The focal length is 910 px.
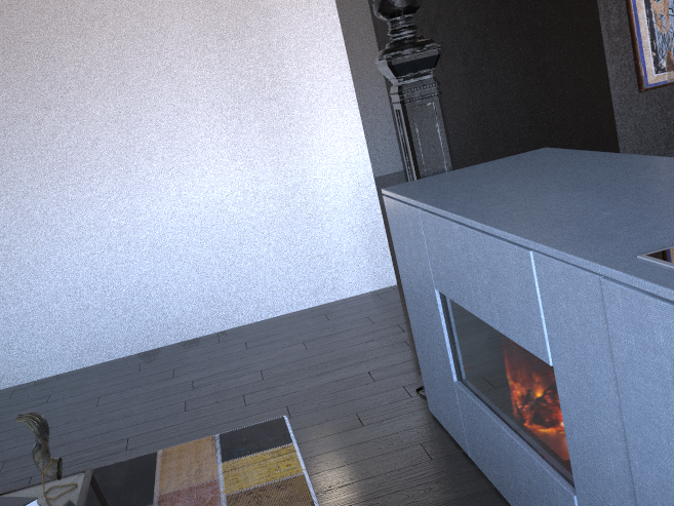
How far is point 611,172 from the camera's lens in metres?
2.37

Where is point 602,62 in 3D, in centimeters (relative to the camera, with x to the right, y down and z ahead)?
(158, -113, 548)

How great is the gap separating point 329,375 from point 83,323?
1.81m

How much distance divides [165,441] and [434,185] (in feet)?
5.17

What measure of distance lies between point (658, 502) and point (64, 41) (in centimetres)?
424

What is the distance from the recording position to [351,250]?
5.34 m

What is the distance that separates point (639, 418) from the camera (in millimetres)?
1484

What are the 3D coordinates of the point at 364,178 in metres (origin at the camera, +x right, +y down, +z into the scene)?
(0.16, -0.43, 5.29)

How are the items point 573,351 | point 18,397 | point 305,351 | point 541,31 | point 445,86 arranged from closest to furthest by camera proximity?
1. point 573,351
2. point 305,351
3. point 18,397
4. point 541,31
5. point 445,86

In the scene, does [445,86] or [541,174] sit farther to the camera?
[445,86]

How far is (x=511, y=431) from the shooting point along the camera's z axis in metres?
2.31

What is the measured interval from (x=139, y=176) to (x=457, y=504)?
311 cm

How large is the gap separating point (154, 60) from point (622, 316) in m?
3.99

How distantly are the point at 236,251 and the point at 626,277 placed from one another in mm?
3949

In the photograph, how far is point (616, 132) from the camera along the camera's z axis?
18.1ft

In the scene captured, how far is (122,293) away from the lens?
5147mm

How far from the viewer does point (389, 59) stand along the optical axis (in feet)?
10.6

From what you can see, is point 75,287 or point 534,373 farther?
point 75,287

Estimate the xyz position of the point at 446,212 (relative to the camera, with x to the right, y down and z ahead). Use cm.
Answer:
(28, -10, 237)

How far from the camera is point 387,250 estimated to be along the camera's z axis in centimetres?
537

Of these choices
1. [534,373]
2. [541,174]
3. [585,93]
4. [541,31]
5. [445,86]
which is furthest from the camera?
[445,86]

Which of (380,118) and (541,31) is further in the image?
(380,118)

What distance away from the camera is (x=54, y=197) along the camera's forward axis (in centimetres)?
501
